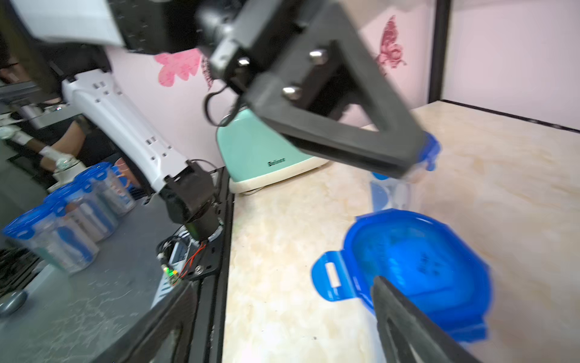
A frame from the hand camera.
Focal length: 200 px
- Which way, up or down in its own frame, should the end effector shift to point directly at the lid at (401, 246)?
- down
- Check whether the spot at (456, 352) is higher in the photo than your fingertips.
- no
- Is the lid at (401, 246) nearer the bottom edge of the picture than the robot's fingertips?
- no
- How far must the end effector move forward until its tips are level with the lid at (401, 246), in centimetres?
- 5.1 centimetres
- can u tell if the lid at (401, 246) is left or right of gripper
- right
